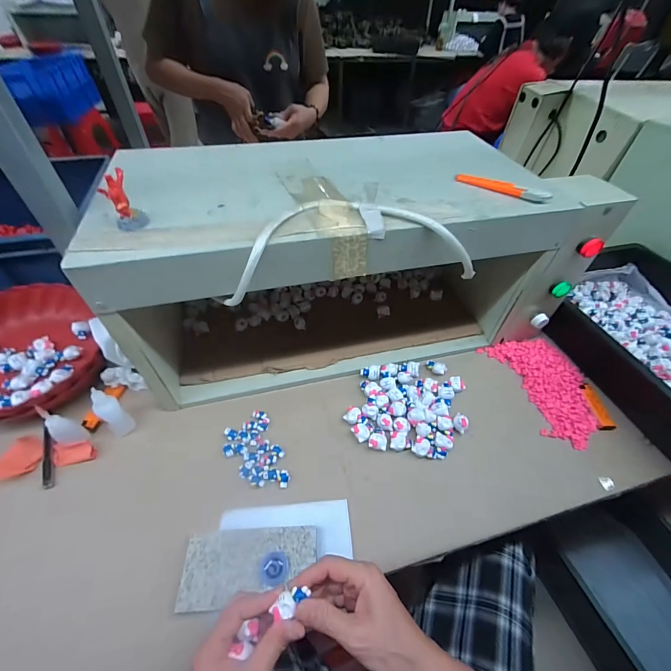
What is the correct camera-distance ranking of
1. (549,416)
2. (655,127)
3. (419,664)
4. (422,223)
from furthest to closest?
1. (655,127)
2. (549,416)
3. (422,223)
4. (419,664)

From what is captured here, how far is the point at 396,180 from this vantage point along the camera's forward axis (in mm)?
445

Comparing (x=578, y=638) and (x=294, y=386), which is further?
(x=578, y=638)

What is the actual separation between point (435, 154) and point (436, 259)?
21.2 centimetres

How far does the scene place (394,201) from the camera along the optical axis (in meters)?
0.405

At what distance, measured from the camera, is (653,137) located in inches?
25.73

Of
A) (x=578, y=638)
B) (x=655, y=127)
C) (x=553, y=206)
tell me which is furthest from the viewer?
(x=578, y=638)

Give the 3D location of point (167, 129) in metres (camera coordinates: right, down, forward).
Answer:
(-1.103, -1.354, 2.118)

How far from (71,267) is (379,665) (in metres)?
0.434

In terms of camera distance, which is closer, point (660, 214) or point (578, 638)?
point (660, 214)

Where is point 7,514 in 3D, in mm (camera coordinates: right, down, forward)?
(-437, 238, 429)

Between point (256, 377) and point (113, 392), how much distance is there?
224 millimetres

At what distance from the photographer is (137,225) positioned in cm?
34.8

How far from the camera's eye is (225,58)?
0.871m

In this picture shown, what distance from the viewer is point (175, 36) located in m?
0.841

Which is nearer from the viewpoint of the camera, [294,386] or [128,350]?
[128,350]

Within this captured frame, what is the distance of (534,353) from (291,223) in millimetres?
485

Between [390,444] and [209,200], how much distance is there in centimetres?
40.5

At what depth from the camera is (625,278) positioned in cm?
69.0

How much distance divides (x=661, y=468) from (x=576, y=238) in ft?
1.181

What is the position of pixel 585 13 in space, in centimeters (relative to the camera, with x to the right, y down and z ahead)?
(86.4, -111.0, 111.3)

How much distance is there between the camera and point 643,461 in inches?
18.90

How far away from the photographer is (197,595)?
0.344m
